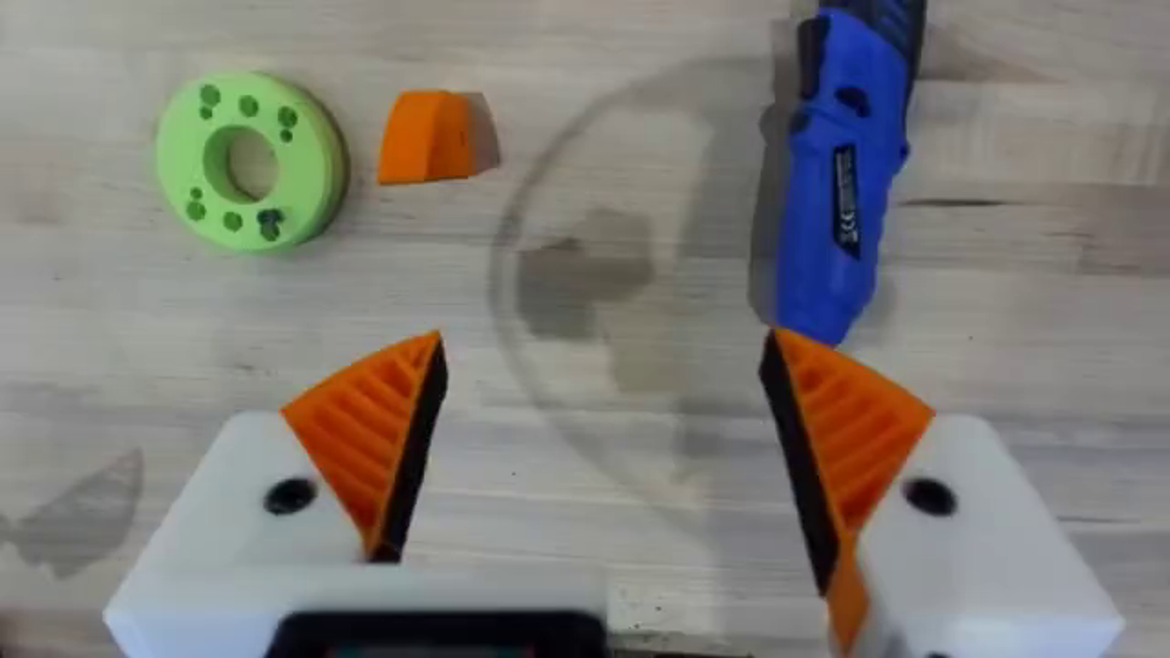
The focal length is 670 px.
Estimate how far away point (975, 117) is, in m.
0.33
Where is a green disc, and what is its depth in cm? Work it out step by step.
Location: (229, 103)
Endpoints: (158, 161), (344, 161)
Size in pixels = 344 - 158 = 186 px
True size ≈ 9.1 cm
Depth = focal length × true size / size in pixels = 670 × 9.1 / 186 = 32.8 cm
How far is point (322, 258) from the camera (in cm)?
36.0
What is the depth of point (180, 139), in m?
0.33
